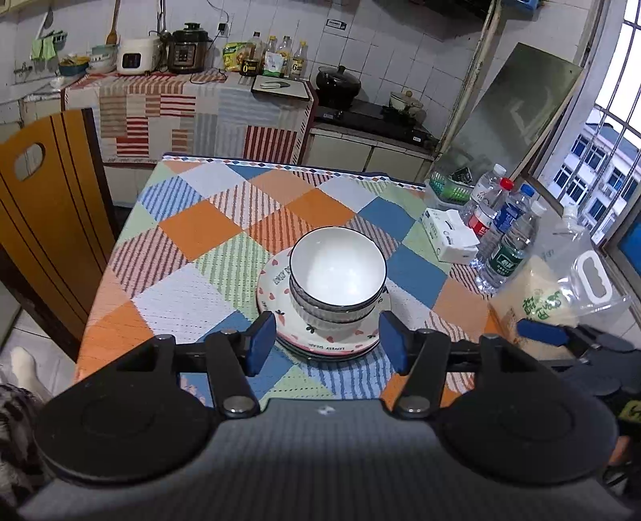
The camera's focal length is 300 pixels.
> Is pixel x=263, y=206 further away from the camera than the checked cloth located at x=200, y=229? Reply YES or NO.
YES.
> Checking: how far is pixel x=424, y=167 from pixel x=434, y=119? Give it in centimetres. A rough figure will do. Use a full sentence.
The segment joining pixel x=424, y=167 and pixel x=434, y=119 has a length of 32 centimetres.
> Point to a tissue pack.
x=449, y=237
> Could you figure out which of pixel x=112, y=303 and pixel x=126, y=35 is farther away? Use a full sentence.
In terms of distance to the camera, between pixel x=112, y=303 and pixel x=126, y=35 the larger belongs to pixel x=126, y=35.
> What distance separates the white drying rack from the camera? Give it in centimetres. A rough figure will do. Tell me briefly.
I can't spot any white drying rack.
